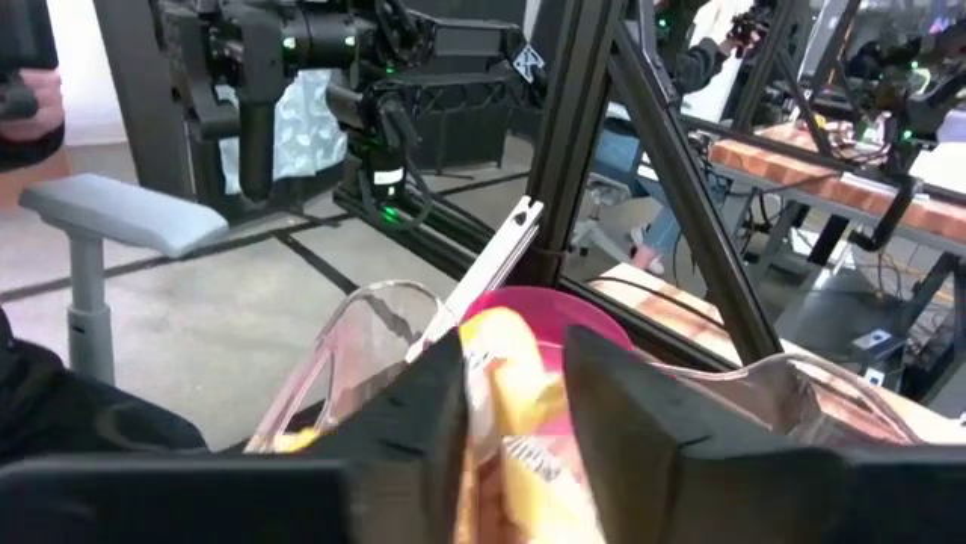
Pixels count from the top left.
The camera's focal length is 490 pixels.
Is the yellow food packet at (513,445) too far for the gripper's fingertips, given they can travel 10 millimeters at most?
yes
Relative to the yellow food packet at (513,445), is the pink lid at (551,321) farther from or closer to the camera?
farther
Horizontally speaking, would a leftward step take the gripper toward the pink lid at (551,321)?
no
